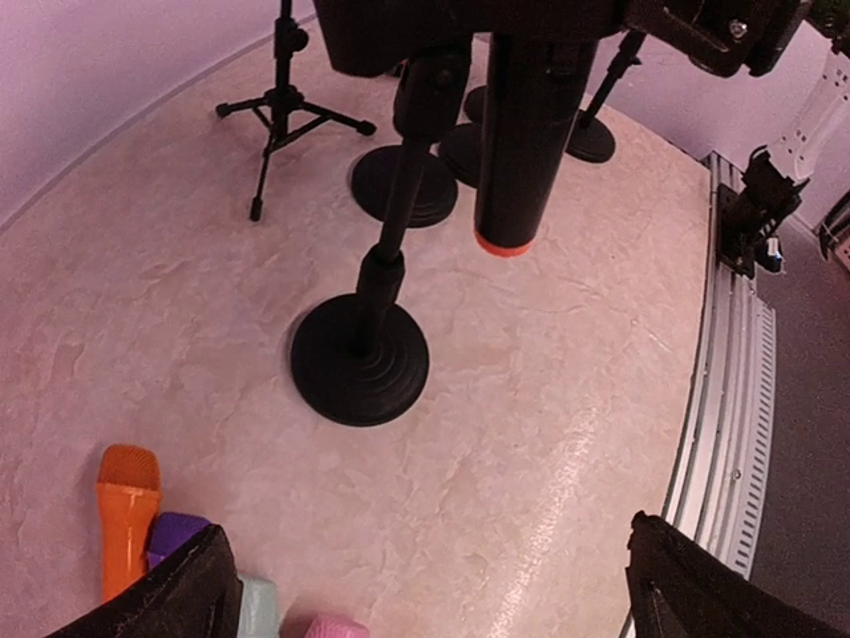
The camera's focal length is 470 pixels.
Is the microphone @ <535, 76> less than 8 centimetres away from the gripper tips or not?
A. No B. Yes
A.
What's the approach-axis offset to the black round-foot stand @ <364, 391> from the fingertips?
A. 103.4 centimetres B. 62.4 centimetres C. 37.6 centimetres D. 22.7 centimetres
D.
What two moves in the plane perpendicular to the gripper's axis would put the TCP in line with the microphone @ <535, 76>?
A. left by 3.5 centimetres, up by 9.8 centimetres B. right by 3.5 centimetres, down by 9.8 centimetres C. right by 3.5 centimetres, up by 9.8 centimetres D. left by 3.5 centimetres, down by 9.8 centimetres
C.
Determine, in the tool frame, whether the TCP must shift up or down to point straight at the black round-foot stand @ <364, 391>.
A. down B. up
A.
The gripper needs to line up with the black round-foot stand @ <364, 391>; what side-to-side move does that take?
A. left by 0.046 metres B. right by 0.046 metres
A.
